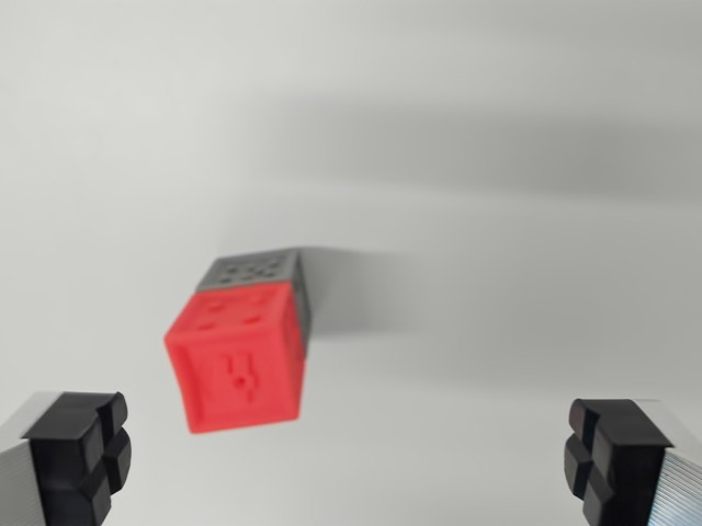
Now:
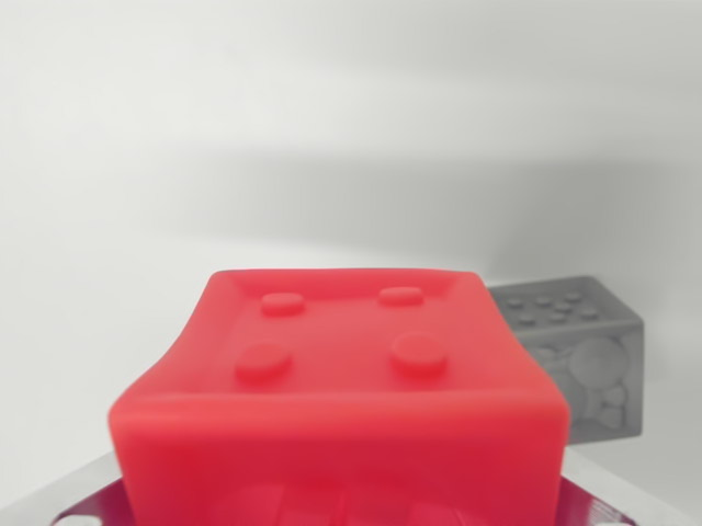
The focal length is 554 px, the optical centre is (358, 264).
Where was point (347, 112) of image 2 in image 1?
[92, 125]
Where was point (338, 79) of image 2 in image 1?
[81, 101]
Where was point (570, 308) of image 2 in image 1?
[260, 271]
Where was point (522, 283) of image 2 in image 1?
[247, 254]
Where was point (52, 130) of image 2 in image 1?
out of view
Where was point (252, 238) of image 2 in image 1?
[32, 222]
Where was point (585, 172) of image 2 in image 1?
[280, 170]
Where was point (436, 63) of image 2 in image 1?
[154, 88]
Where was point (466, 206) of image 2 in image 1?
[195, 196]
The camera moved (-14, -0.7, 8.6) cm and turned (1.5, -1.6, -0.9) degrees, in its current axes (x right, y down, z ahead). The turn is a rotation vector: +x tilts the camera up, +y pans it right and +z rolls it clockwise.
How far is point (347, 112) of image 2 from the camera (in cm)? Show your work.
Match in image 1: (92, 125)
Lens distortion: small
With the camera's turn undone = (92, 125) rotated by (-1.5, 1.6, 0.9) degrees = (114, 138)
Disparity in x = 114 − 347 = -233 px
Pixels from centre = 114 − 358 = -244 px
Depth = (focal length × move right − pixels from centre × move ahead) / disparity = (554 × (-14) − (-244) × 8.6) / (-233) = (-7756 − (-2098.4)) / (-233) = -5657.6 / (-233) = 24.3 cm
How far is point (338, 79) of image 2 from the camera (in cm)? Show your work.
Match in image 1: (81, 101)
Lens distortion: small
With the camera's turn undone = (81, 101) rotated by (-1.5, 1.6, 0.9) degrees = (104, 115)
Disparity in x = 104 − 338 = -234 px
Pixels from centre = 104 − 358 = -254 px
Depth = (focal length × move right − pixels from centre × move ahead) / disparity = (554 × (-14) − (-254) × 8.6) / (-234) = (-7756 − (-2184.4)) / (-234) = -5571.6 / (-234) = 23.8 cm
